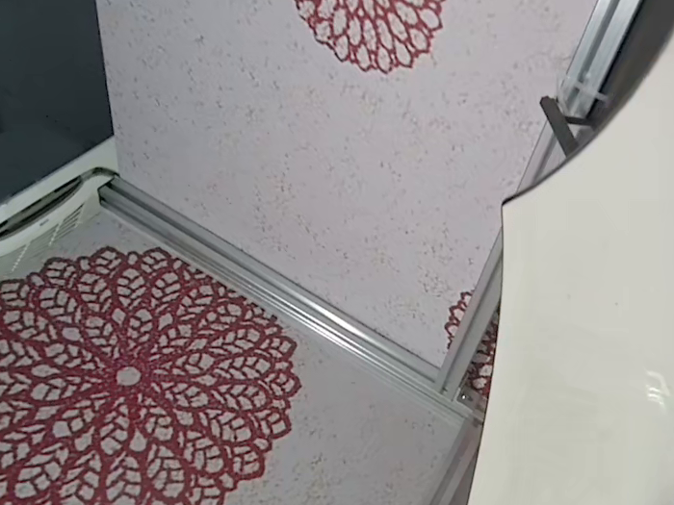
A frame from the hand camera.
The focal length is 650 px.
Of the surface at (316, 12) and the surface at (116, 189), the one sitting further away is the surface at (116, 189).
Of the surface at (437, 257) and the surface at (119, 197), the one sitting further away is the surface at (119, 197).
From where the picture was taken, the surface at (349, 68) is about 665 mm away.
